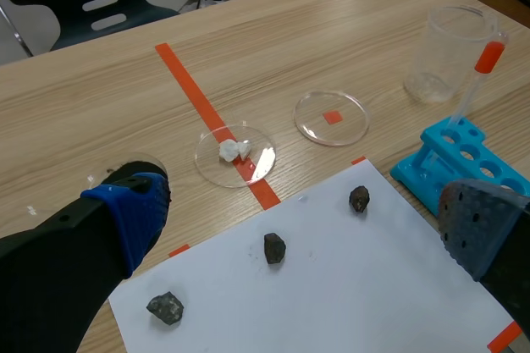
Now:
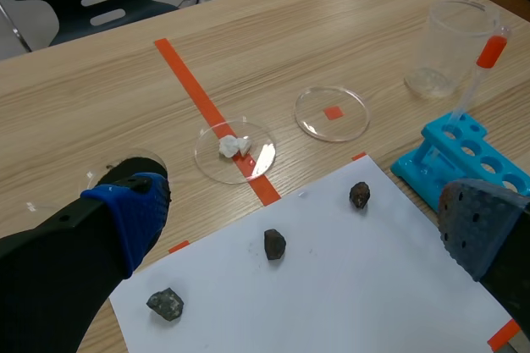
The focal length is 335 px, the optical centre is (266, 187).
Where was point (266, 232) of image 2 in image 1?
[266, 236]
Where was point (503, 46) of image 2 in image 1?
[501, 52]
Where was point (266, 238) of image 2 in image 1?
[266, 242]
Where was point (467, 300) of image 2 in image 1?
[467, 303]
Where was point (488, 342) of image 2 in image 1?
[488, 346]
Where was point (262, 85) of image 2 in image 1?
[262, 89]
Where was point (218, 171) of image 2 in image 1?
[218, 175]
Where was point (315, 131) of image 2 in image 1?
[315, 135]
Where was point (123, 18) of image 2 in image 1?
[123, 23]
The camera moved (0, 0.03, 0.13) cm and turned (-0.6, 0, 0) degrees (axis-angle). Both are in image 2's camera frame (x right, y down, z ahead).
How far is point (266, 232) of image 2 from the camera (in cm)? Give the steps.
In image 1: (266, 236)
Lens distortion: small
Without the rotation = (266, 236) rotated by (0.6, 0, 0) degrees = (266, 232)
Shift in x = 266 - 266 = 0 px, too small to triangulate
Depth ~ 30.8 cm
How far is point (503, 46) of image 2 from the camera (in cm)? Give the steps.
In image 1: (501, 52)
Lens distortion: small
Without the rotation = (501, 52) rotated by (0.6, 0, 0) degrees = (502, 48)
Shift in y = 48 - 46 = 2 px, too small to triangulate
Depth ~ 23.8 cm
